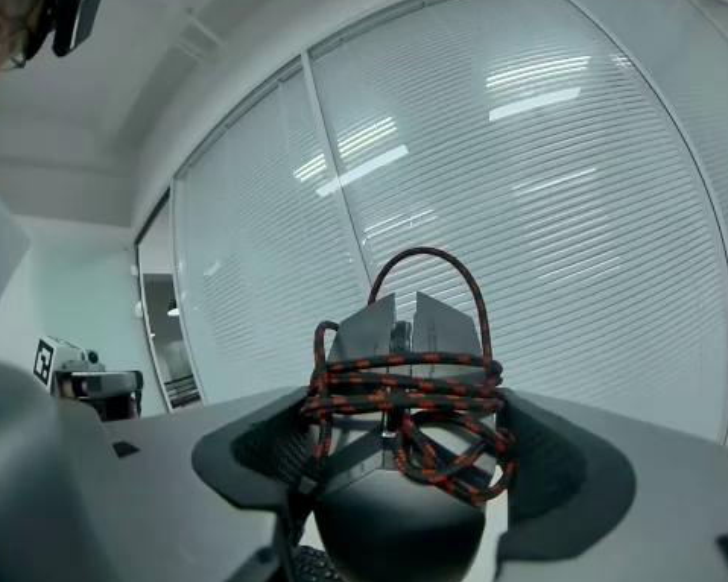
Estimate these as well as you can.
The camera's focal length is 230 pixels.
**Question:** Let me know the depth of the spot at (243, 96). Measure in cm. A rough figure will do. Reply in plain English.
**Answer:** The estimated depth of the spot at (243, 96) from the camera is 91 cm.

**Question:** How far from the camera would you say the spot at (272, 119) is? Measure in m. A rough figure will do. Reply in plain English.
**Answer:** The range from the camera to the spot at (272, 119) is 0.89 m.

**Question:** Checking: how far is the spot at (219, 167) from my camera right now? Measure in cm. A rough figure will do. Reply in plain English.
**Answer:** The camera sees the spot at (219, 167) at a depth of 106 cm.

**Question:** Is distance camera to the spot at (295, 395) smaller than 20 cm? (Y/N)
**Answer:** Y

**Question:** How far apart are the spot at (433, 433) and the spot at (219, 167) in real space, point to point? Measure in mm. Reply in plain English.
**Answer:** The spot at (219, 167) lies at a distance from the spot at (433, 433) of about 1454 mm.

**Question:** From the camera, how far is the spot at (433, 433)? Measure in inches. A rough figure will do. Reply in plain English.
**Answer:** The camera is separated from the spot at (433, 433) by 4 in.

